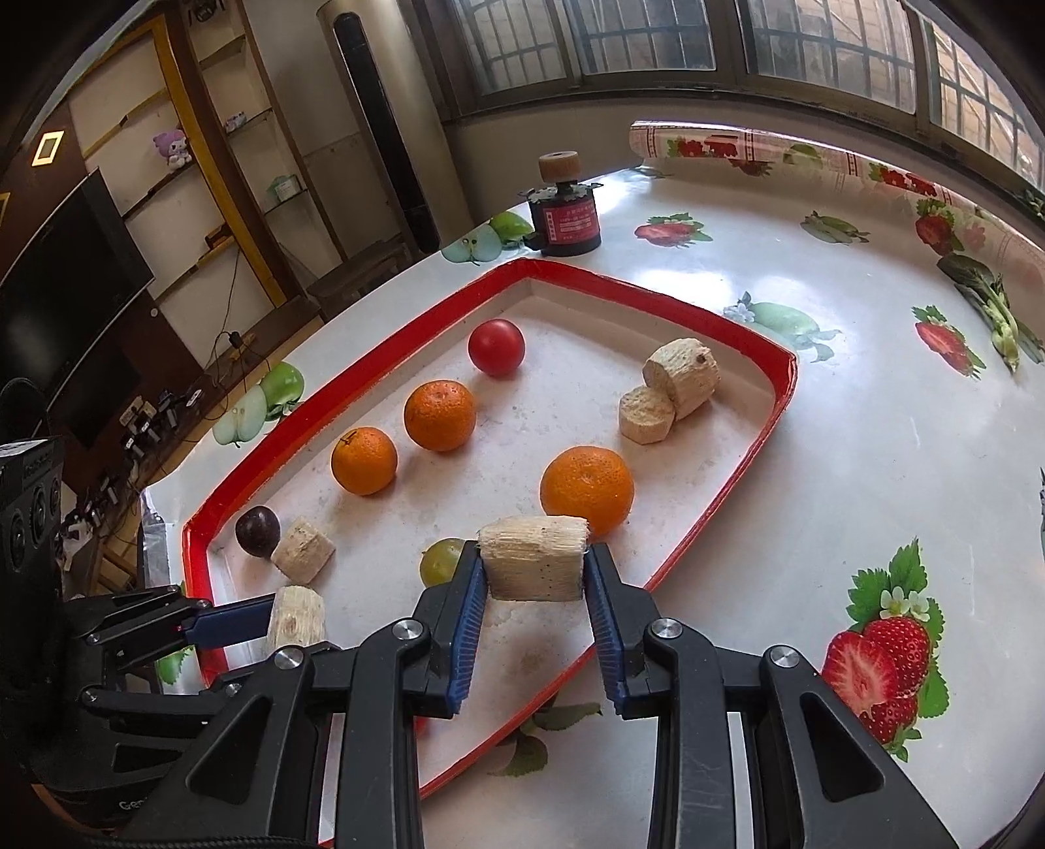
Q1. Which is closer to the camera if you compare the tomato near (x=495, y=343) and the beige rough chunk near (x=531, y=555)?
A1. The beige rough chunk.

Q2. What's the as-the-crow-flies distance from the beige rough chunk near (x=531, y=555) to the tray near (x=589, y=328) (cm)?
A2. Approx. 17.1 cm.

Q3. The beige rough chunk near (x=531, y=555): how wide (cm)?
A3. Approx. 2.9 cm.

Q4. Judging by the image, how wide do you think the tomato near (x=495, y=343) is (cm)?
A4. Approx. 3.1 cm.

